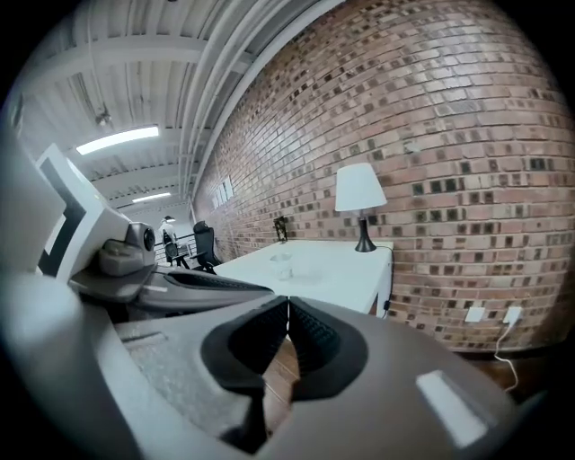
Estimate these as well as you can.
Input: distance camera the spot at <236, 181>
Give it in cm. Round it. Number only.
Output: 160
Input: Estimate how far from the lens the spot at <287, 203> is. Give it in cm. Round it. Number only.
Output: 103
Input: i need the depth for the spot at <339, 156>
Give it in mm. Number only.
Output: 658
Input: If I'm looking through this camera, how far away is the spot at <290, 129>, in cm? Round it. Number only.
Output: 83
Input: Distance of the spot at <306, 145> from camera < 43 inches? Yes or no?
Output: yes
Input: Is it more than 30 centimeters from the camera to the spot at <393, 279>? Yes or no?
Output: yes
